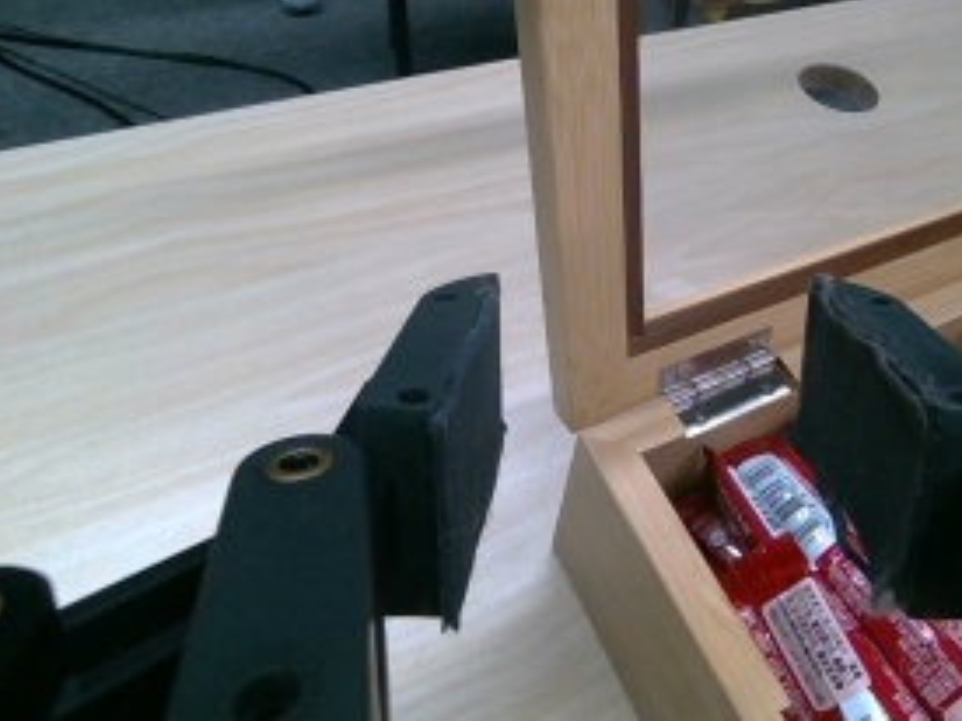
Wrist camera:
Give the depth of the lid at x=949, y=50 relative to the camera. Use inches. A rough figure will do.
roughly 9 in
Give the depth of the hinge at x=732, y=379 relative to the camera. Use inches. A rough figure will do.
roughly 8 in
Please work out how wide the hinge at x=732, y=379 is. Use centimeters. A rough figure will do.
roughly 2 cm
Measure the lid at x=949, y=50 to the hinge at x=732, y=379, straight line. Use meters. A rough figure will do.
roughly 0.12 m
